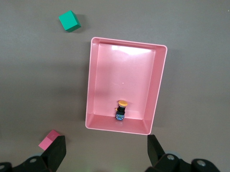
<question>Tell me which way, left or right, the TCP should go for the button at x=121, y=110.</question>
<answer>right</answer>
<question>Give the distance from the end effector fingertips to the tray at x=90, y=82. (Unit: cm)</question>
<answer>35.5 cm</answer>
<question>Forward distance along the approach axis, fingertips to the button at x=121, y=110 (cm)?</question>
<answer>39.7 cm</answer>
